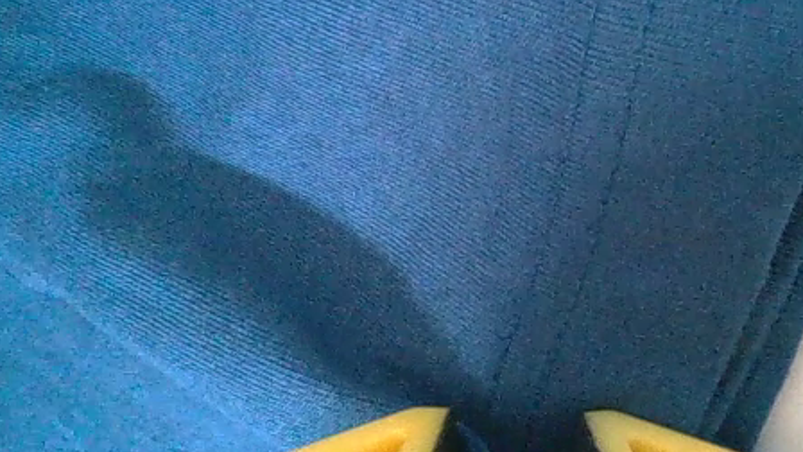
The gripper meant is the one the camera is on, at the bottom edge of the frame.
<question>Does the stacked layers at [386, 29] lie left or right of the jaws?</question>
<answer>left</answer>
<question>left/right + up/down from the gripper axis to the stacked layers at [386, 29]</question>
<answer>0.018 meters left, then 0.049 meters up</answer>
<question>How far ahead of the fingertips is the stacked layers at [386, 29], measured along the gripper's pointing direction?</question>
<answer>0.027 meters</answer>
